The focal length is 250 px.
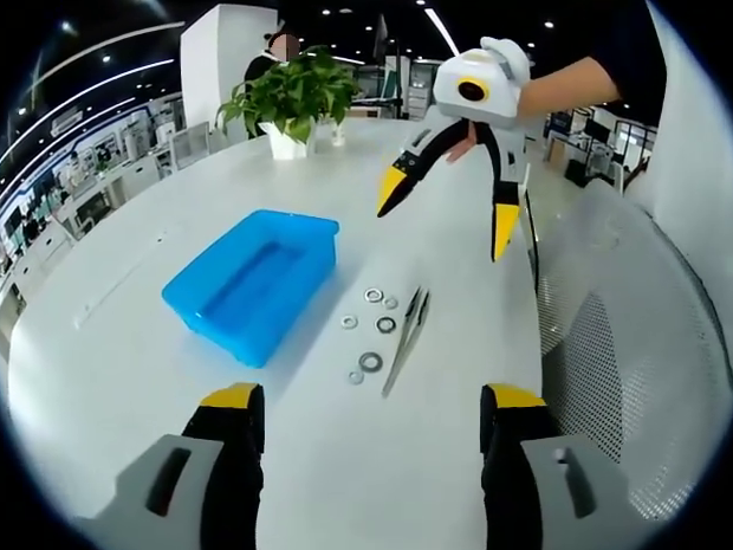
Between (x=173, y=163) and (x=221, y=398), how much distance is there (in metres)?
2.58

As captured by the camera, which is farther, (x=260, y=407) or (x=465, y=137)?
(x=465, y=137)

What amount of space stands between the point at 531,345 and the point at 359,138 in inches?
36.74

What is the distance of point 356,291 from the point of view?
0.26m

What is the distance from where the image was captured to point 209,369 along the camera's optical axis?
179mm

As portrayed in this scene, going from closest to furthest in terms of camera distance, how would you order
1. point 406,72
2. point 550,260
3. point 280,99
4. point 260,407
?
point 260,407, point 550,260, point 280,99, point 406,72

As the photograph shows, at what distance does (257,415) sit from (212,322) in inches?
6.84

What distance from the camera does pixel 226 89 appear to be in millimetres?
1970

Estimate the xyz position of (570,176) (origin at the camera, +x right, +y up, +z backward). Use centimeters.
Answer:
(399.0, 193.7, -338.5)

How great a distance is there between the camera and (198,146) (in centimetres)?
180.9

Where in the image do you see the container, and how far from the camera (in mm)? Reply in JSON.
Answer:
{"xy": [253, 280], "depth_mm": 263}

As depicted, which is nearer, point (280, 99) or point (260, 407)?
point (260, 407)

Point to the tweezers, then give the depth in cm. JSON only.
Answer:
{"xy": [407, 338], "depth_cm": 21.2}

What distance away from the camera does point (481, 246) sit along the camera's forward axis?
319 millimetres

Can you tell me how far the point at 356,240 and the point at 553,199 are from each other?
139.28 inches

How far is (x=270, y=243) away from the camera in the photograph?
12.14 inches

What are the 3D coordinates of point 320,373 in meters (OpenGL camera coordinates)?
(-0.036, -0.078, -0.186)

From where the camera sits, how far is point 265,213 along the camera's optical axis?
0.933ft

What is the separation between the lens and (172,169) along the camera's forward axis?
1682 mm
